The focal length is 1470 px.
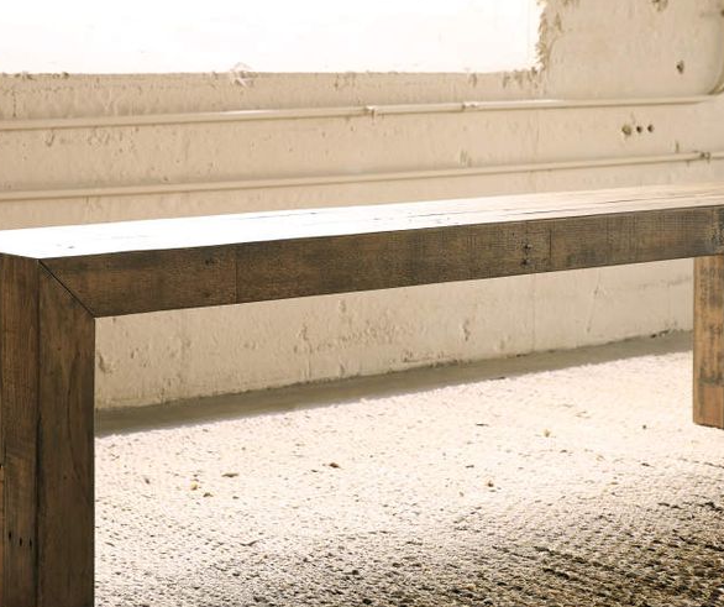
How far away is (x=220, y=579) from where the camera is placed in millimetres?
2162

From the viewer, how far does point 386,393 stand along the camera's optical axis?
3.64 metres

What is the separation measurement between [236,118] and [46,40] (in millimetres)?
489

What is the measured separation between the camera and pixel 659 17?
4.38 metres

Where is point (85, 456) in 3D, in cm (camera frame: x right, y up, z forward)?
(-37, -21, 198)

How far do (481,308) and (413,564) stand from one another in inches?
76.3

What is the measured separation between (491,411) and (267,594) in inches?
54.2

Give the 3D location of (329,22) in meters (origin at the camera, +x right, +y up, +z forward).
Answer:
(-0.09, 0.76, 4.00)

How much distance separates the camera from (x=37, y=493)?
1918mm

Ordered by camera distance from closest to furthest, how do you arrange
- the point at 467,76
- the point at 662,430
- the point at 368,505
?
the point at 368,505 < the point at 662,430 < the point at 467,76

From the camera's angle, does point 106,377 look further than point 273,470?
Yes

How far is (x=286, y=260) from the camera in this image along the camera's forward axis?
207cm

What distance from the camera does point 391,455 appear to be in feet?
9.72

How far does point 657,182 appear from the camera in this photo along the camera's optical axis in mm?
4400

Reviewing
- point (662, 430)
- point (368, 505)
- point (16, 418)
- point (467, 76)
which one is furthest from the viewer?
point (467, 76)

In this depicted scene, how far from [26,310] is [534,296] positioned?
2.48 meters

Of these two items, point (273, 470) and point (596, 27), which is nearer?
point (273, 470)

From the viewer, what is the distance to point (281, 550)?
90.9 inches

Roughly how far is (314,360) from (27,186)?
2.93 feet

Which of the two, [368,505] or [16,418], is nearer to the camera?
[16,418]

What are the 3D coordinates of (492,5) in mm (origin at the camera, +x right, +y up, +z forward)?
(378, 864, 4291)

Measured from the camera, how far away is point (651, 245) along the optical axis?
8.12 ft

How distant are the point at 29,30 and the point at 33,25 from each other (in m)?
0.02
